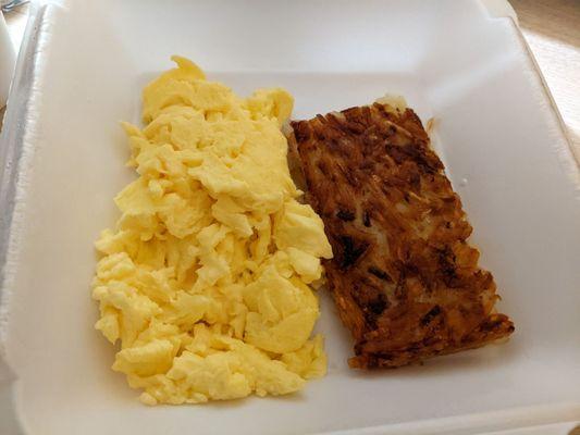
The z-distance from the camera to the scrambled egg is 34.1 cm.
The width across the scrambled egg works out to 8.9 cm.
